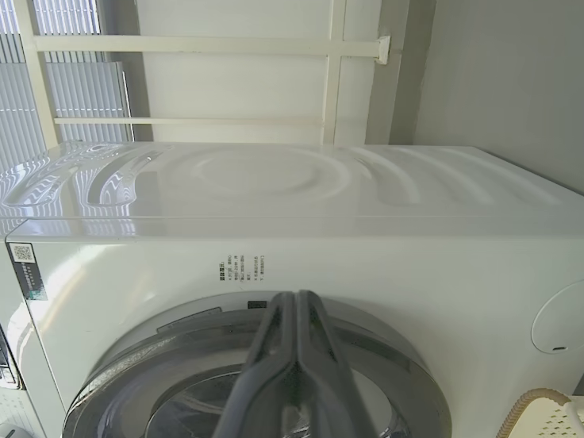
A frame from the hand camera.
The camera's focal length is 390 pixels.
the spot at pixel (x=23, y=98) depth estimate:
43.4 inches.
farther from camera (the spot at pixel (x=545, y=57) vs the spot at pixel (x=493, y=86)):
The spot at pixel (x=493, y=86).
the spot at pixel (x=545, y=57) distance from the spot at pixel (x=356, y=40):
22.1 inches.
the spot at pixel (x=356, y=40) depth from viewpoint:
42.2 inches.
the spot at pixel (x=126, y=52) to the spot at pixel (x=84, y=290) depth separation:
26.9 inches.
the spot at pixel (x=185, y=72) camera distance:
41.6 inches.
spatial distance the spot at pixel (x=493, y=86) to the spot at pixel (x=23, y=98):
47.4 inches.
